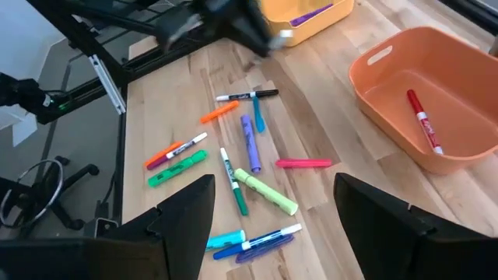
If the arm must stay on the far side of the red marker @ 412,96 from the pink marker @ 285,163, which side of the red marker @ 412,96 should it be on, left or right?
a: right
b: left
Answer: a: right
Quick one, camera's view: which side of the red marker @ 412,96 is farther from the gripper, left or right?
a: left
b: right
Answer: b: right
